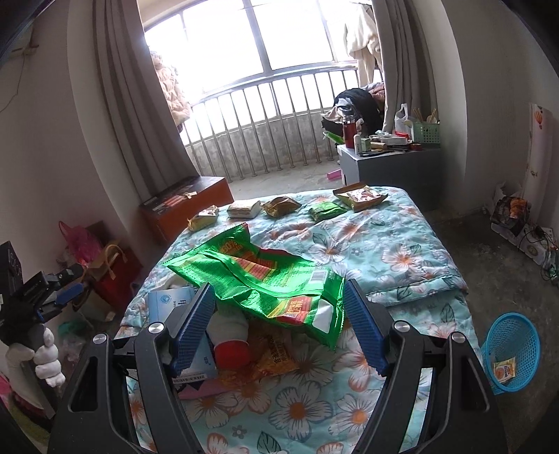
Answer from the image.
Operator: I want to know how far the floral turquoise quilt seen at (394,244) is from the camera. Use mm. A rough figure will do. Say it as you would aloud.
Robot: three hundred thirteen millimetres
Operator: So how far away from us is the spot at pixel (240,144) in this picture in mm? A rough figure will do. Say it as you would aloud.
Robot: two thousand two hundred forty-one millimetres
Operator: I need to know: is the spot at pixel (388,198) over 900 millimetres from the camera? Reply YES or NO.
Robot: NO
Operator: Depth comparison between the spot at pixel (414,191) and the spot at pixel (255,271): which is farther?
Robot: the spot at pixel (414,191)
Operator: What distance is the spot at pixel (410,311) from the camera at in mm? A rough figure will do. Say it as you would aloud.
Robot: two hundred twenty-four millimetres
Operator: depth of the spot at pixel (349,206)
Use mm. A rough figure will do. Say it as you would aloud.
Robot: four hundred forty-eight millimetres
